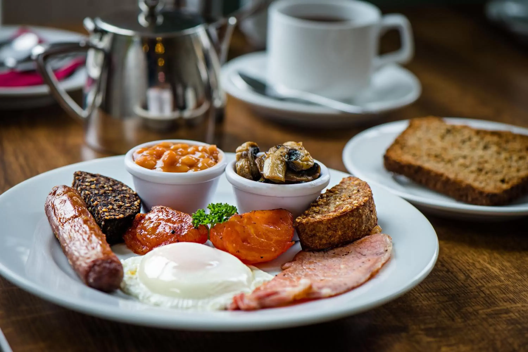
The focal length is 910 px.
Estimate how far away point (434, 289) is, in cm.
62.3
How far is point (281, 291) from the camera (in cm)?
55.4
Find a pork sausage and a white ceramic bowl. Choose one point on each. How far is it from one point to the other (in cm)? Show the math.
Pork sausage: at (82, 240), depth ≈ 57.7 cm
White ceramic bowl: at (275, 192), depth ≈ 63.3 cm
Gap across the image ≈ 12.7 cm
Depth gap = 63.3 - 57.7 = 5.6 cm
Distance = sqrt(gap across the image^2 + depth gap^2) = sqrt(12.7^2 + 5.6^2) = 13.9 cm
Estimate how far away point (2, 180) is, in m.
0.748
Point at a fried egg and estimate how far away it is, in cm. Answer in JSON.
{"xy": [189, 277], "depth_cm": 56.1}
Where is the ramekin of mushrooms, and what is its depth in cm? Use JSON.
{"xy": [276, 177], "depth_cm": 63.1}
